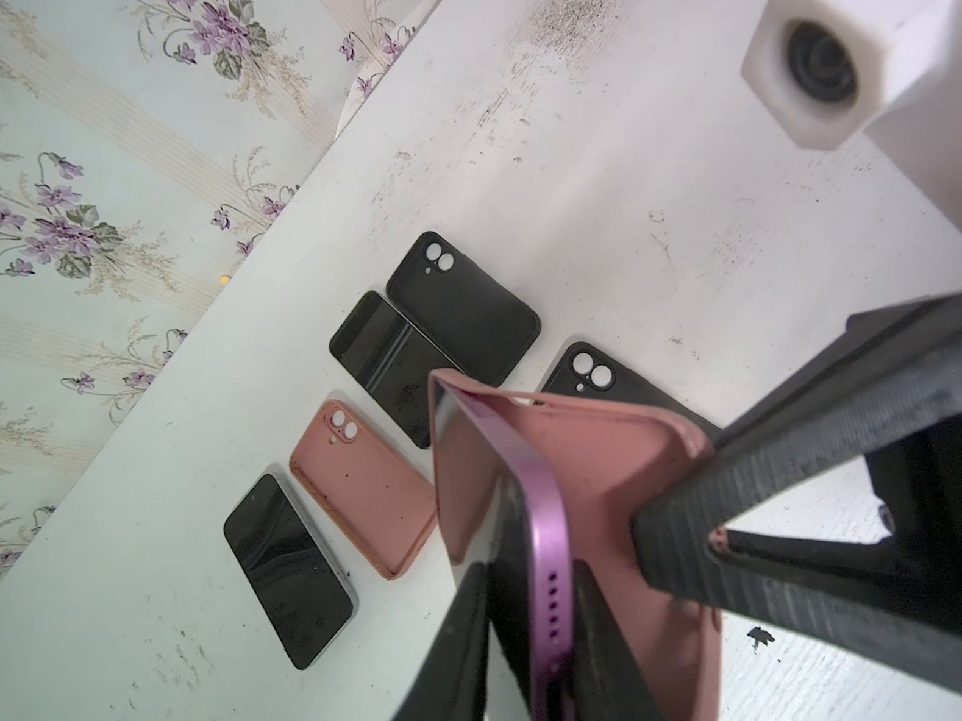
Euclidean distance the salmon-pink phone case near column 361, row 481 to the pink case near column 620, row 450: 12.8 inches.
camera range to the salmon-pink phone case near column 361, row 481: 14.2 inches.
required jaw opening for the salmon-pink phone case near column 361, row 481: 3.1 inches.
